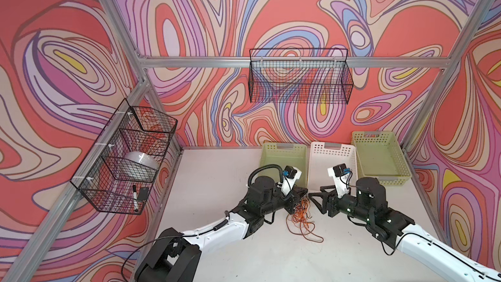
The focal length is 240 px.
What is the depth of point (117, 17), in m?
0.79
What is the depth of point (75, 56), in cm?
65.2
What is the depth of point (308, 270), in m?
0.85
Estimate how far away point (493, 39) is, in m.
0.77
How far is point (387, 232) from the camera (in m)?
0.56
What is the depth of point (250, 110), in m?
1.12
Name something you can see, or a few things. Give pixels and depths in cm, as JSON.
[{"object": "white bowl in wire basket", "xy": [141, 158], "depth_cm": 74.9}]
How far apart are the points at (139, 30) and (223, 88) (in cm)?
34.4
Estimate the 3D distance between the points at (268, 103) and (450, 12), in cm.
74.4
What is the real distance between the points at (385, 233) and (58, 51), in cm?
93.2
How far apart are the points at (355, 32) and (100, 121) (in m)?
0.92
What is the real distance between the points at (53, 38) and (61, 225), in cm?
46.2
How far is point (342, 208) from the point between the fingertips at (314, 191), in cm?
12.0
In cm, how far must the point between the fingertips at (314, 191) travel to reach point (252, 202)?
21.6
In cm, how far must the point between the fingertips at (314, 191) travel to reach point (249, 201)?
22.2
